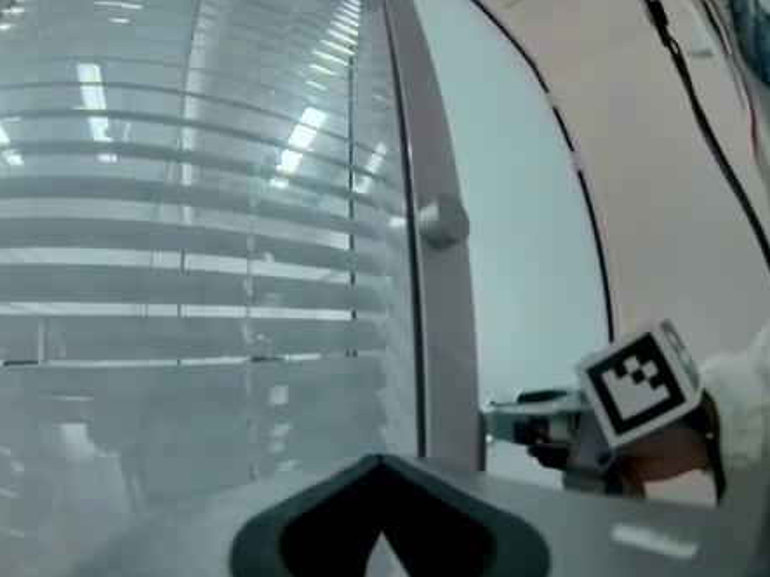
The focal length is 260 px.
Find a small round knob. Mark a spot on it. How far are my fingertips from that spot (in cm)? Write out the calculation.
Where the fingertips would meet: at (385, 446), depth ≈ 11.0 cm
Small round knob: at (442, 219), depth ≈ 12.3 cm
Forward = object depth - fingertip depth = 12.3 - 11.0 = 1.3 cm
Right of the fingertips ≈ 2.9 cm
Down from the fingertips ≈ -10.7 cm
Distance = √(forward² + right² + down²) = √(1.3² + 2.9² + (-10.7)²) = 11.2 cm
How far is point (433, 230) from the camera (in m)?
0.126
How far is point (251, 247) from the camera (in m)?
0.099
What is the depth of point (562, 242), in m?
0.628
